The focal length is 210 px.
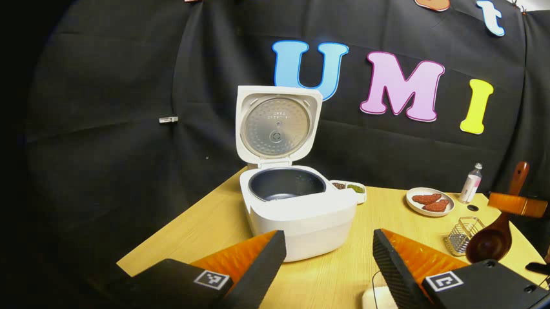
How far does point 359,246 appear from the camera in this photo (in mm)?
451

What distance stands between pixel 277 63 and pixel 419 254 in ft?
2.892

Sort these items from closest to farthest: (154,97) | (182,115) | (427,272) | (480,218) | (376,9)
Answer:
(427,272), (480,218), (376,9), (154,97), (182,115)

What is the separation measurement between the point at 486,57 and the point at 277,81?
1.011 meters

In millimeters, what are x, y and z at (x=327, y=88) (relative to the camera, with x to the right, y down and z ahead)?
(206, -305, 779)

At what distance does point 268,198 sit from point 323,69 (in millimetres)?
596

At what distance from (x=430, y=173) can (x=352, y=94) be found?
21.75 inches

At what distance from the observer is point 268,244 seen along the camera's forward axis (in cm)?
13.2

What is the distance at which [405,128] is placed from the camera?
0.727m

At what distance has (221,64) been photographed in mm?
861

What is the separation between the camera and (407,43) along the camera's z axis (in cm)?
60.2

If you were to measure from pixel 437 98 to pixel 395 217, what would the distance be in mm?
588

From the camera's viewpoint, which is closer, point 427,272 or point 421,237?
point 427,272

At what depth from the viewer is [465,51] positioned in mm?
496

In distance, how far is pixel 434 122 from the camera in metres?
0.668

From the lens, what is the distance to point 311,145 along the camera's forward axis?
2.029 ft

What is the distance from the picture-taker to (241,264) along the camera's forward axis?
0.106 metres

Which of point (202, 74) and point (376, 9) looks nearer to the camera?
point (376, 9)

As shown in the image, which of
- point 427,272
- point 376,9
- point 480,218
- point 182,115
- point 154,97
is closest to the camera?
point 427,272

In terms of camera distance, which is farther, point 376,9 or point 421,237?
point 376,9

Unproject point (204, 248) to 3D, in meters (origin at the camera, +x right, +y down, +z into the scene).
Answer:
(-0.189, 0.259, 0.445)

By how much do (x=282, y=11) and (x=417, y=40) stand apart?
0.614 metres

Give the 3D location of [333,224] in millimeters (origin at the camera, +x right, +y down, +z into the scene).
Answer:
(107, 160, 375)
